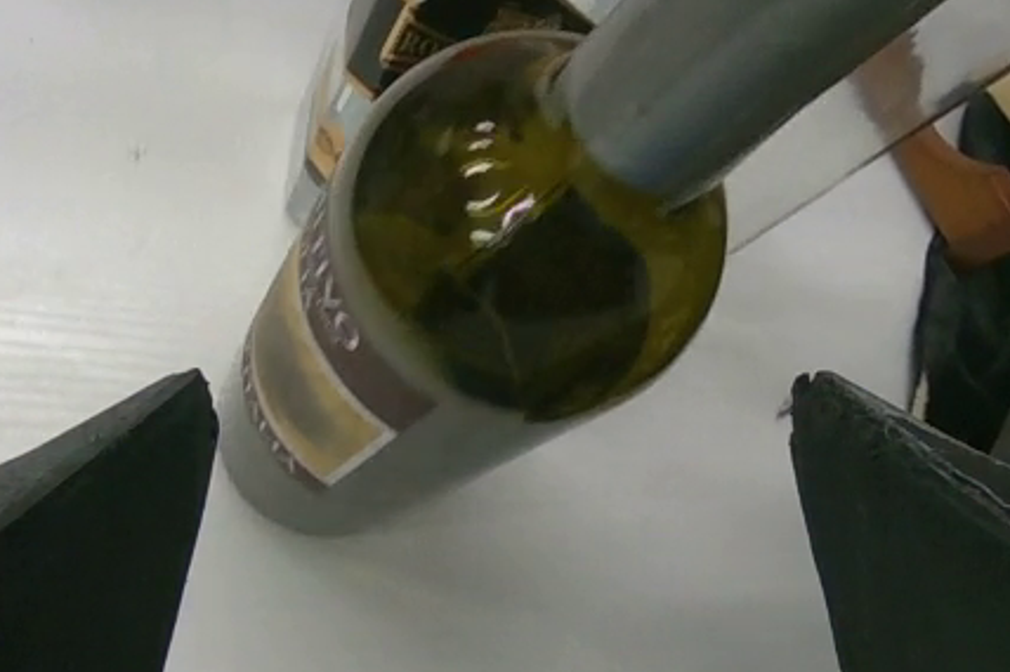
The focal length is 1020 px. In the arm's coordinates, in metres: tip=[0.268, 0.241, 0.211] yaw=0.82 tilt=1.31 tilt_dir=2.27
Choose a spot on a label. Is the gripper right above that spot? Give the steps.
Label: pixel (329, 402)
Spot straight below the gripper: (248, 560)
Offset right in the image ≈ -0.009 m, after correcting for the viewing angle (in raw pixels, the point is right of the landing spot)
Offset up in the image ≈ 0.015 m
Image right, in the arm's axes = (cos(yaw), sin(yaw)) = (cos(0.82), sin(0.82)) = (0.682, 0.731)
Image up, in the arm's axes = (-sin(yaw), cos(yaw)) = (-0.731, 0.682)
Move = offset right × image right + offset up × image up = -0.009 × (0.682, 0.731) + 0.015 × (-0.731, 0.682) = (-0.017, 0.004) m
Goal = tip + move = (0.268, 0.241) + (-0.017, 0.004) = (0.251, 0.245) m
Distance to move = √((-0.017)² + 0.004²) = 0.017 m
Lined up (within 0.02 m)? 0.017 < 0.02, so yes
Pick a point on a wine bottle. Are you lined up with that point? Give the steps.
Wine bottle: pixel (489, 295)
Spot straight below the gripper: (248, 560)
Offset right in the image ≈ 0.002 m
Offset up in the image ≈ 0.018 m
Image right, in the arm's axes = (cos(yaw), sin(yaw)) = (cos(0.82), sin(0.82)) = (0.682, 0.731)
Image up, in the arm's axes = (-sin(yaw), cos(yaw)) = (-0.731, 0.682)
Move = offset right × image right + offset up × image up = 0.002 × (0.682, 0.731) + 0.018 × (-0.731, 0.682) = (-0.012, 0.014) m
Goal = tip + move = (0.268, 0.241) + (-0.012, 0.014) = (0.256, 0.255) m
Distance to move = √((-0.012)² + 0.014²) = 0.018 m
Lined up (within 0.02 m)? 0.018 < 0.02, so yes
